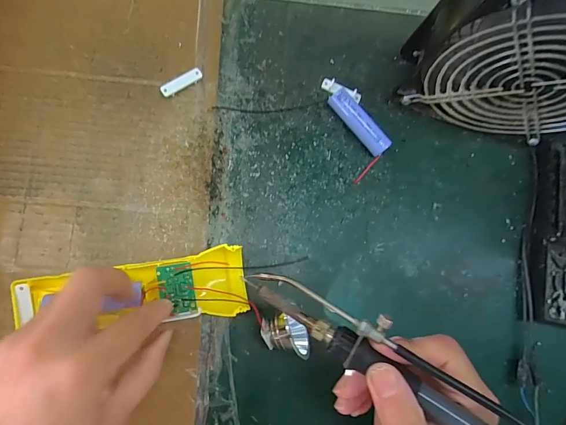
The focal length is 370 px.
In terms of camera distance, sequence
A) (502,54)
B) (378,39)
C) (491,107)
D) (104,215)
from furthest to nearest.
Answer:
1. (378,39)
2. (491,107)
3. (104,215)
4. (502,54)

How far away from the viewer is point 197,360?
27.5cm

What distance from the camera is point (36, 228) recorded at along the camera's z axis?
264 millimetres

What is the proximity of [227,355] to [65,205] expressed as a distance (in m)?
0.170

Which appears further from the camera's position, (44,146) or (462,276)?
(462,276)

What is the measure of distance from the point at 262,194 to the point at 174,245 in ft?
0.275

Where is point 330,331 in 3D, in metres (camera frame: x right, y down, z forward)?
(0.028, 0.072, 0.229)

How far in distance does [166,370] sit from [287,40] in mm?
291

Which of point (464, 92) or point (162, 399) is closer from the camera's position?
point (162, 399)

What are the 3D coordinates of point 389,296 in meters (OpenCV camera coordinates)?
(0.087, 0.070, 0.317)

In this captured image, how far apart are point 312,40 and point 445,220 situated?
0.638ft

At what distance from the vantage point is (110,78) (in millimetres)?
290

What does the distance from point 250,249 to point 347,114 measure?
0.456ft

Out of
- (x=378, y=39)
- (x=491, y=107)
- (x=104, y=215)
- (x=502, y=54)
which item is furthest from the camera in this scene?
(x=378, y=39)

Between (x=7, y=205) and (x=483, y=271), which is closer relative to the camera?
(x=7, y=205)

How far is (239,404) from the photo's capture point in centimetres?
28.0

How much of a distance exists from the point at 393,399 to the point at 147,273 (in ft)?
0.569

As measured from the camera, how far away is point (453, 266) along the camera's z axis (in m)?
0.330

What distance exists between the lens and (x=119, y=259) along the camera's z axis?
274 millimetres

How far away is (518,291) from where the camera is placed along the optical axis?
33.3 cm

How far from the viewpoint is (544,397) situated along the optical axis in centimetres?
31.6

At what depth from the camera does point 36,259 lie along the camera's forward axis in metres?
0.260

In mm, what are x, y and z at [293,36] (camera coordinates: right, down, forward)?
(8, -156, 331)
